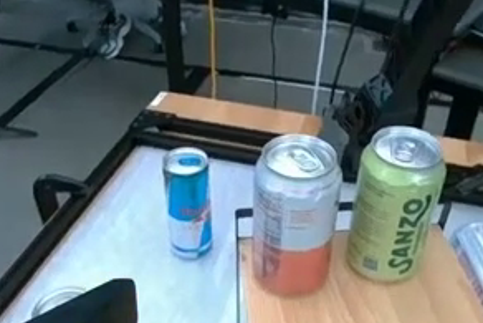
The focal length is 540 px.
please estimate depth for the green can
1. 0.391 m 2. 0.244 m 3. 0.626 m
1
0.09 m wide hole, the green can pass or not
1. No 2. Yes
2
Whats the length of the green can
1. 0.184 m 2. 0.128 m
2
